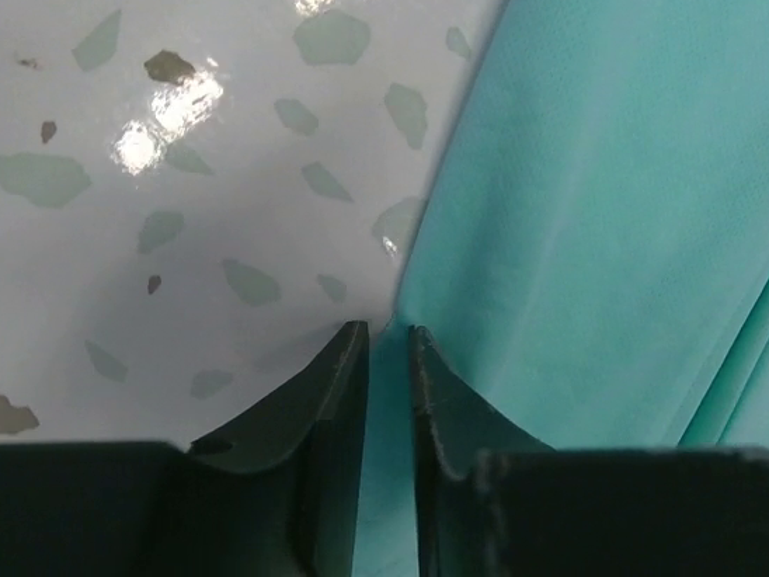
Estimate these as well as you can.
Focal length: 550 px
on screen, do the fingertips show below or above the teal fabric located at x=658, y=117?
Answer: The fingertips appear below the teal fabric located at x=658, y=117 in the shot.
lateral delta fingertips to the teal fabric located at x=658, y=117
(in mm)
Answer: Roughly 78 mm right.
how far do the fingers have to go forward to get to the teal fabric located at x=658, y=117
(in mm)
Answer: That'd be 50 mm.
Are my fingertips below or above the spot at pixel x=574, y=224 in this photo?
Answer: The fingertips appear below the spot at pixel x=574, y=224 in the photo.
